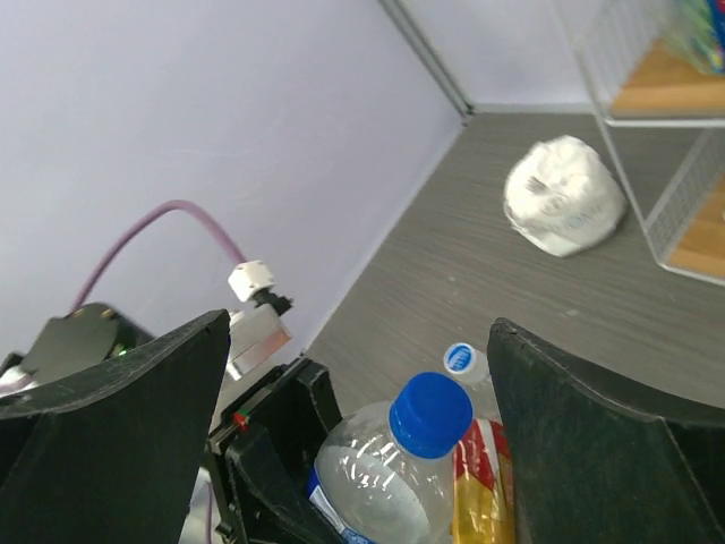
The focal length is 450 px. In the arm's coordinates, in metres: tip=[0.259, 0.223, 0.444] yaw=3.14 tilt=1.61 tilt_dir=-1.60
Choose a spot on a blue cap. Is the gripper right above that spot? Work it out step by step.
Blue cap: at (432, 413)
Spot straight below the gripper: (436, 383)
Offset right in the image ≈ -0.003 m
Offset up in the image ≈ -0.012 m
Image right, in the arm's axes = (cos(yaw), sin(yaw)) = (cos(3.14), sin(3.14)) = (-1.000, 0.002)
Image up, in the arm's axes = (-sin(yaw), cos(yaw)) = (-0.002, -1.000)
Move = offset right × image right + offset up × image up = -0.003 × (-1.000, 0.002) + (-0.012) × (-0.002, -1.000) = (0.003, 0.012) m
New position = tip + move = (0.259, 0.223) + (0.003, 0.012) = (0.262, 0.235) m
Distance to move = √(0.003² + 0.012²) = 0.012 m
Lined up (within 0.02 m)? 0.012 < 0.02, so yes
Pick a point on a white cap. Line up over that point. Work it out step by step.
White cap: at (467, 365)
Spot straight below the gripper: (436, 383)
Offset right in the image ≈ -0.060 m (measured parallel to the ground, though from here the point appears right of the landing spot)
Offset up in the image ≈ 0.109 m
Image right, in the arm's axes = (cos(yaw), sin(yaw)) = (cos(3.14), sin(3.14)) = (-1.000, 0.002)
Image up, in the arm's axes = (-sin(yaw), cos(yaw)) = (-0.002, -1.000)
Move = offset right × image right + offset up × image up = -0.060 × (-1.000, 0.002) + 0.109 × (-0.002, -1.000) = (0.060, -0.109) m
New position = tip + move = (0.259, 0.223) + (0.060, -0.109) = (0.319, 0.114) m
Distance to move = √(0.060² + (-0.109)²) = 0.124 m
Lined up before the move (within 0.02 m)? 0.124 ≥ 0.02, so no
